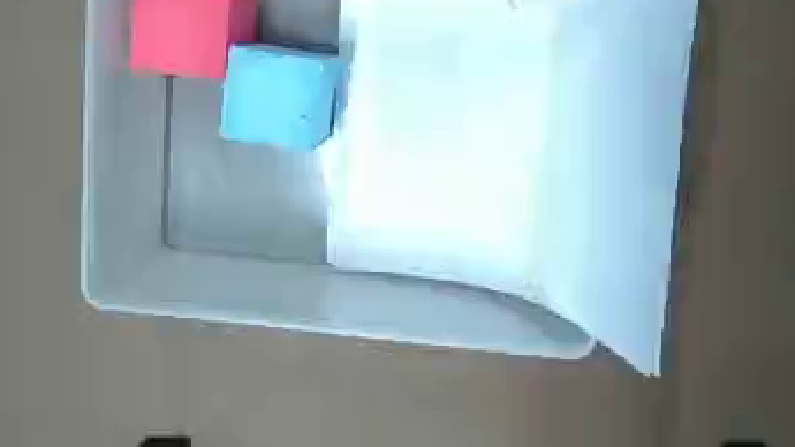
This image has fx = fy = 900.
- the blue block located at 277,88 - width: 7 cm
